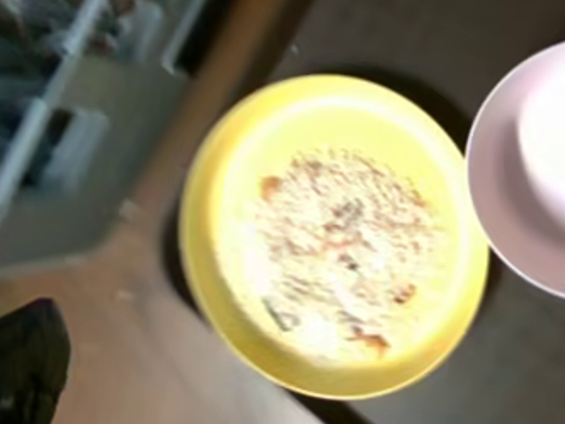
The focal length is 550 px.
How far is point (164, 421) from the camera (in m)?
0.38
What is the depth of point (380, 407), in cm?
32.8
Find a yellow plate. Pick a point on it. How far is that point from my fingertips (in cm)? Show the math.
Where the fingertips would meet: at (330, 350), depth ~ 9.5 cm
Yellow plate: at (315, 109), depth ~ 33.1 cm
Forward = object depth - fingertip depth = 33.1 - 9.5 = 23.6 cm
Right of the fingertips ~ -0.9 cm
Down from the fingertips ~ -5.7 cm
Distance = sqrt(forward**2 + right**2 + down**2) = sqrt(23.6**2 + (-0.9)**2 + (-5.7)**2) = 24.3 cm
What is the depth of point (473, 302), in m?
0.29
